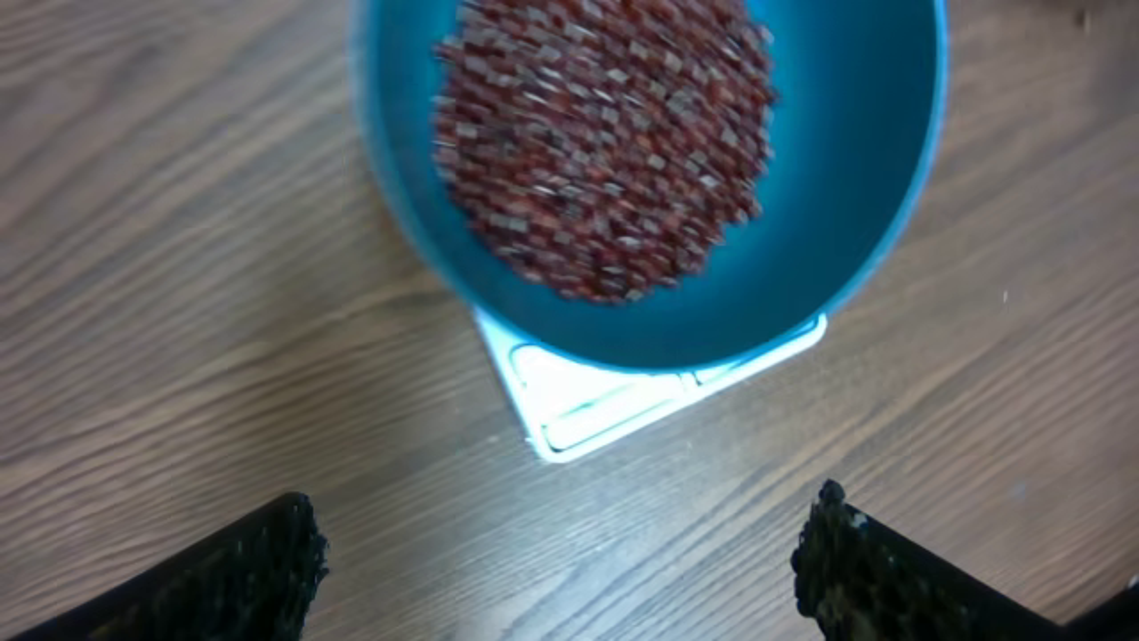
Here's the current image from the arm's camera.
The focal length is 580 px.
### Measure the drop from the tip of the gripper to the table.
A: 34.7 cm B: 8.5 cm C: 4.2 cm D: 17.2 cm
D

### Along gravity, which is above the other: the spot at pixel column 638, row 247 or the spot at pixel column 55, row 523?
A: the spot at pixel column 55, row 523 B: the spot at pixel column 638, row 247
B

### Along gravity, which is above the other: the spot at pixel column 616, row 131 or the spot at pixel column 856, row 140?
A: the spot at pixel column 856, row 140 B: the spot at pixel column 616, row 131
A

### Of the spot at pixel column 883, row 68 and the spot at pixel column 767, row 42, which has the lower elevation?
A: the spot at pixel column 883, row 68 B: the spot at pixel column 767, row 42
B

